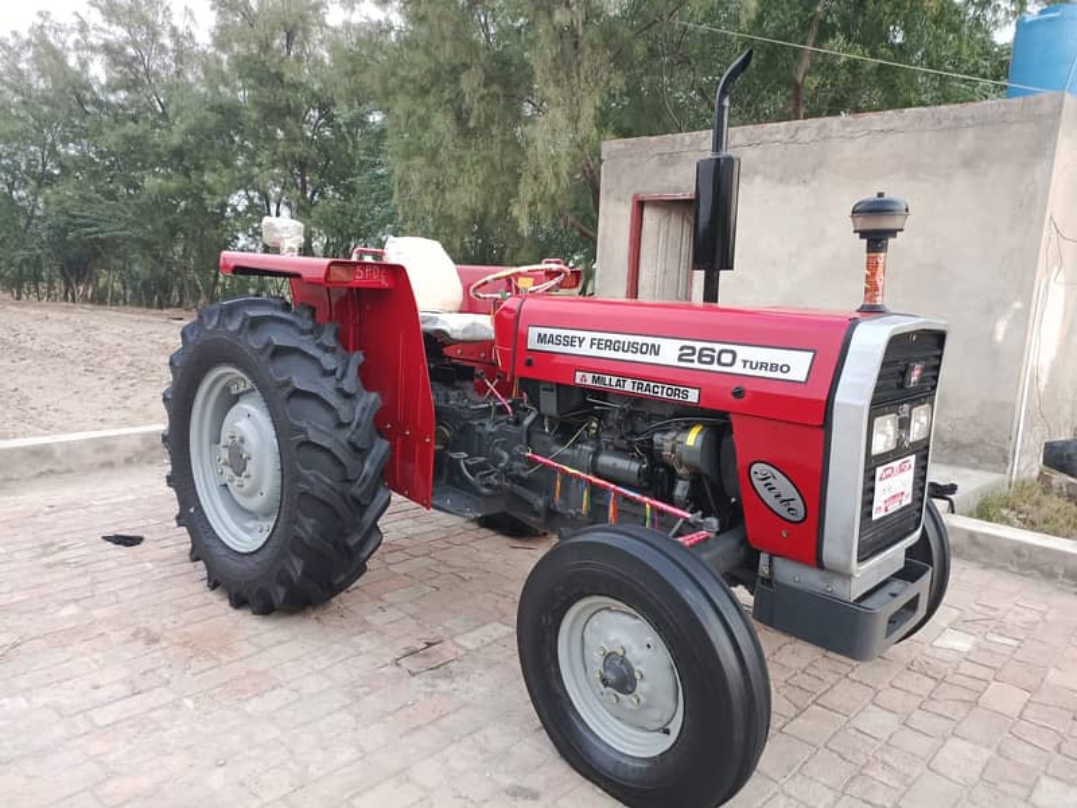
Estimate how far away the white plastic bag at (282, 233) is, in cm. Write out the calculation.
Edge pixels: (261, 237), (304, 237)
Real size ~ 19.2 cm
Size in pixels = 304 - 261 = 43 px
Focal length ~ 770 px
Depth = focal length * real size / size in pixels = 770 * 19.2 / 43 = 343.8 cm
